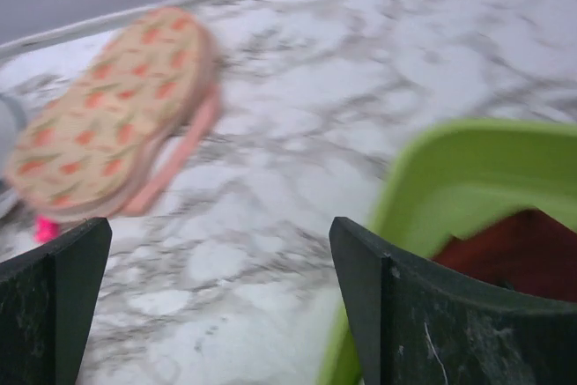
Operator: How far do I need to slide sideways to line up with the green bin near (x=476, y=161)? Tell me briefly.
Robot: Probably 0.211 meters right.
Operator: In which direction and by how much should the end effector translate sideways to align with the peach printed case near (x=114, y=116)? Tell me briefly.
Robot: Around 0.145 meters left.
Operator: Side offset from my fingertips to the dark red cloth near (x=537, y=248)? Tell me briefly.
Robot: I'd say 0.213 meters right.
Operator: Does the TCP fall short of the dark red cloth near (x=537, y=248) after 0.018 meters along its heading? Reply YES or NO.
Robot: YES
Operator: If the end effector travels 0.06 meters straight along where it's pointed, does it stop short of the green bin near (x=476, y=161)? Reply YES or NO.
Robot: YES
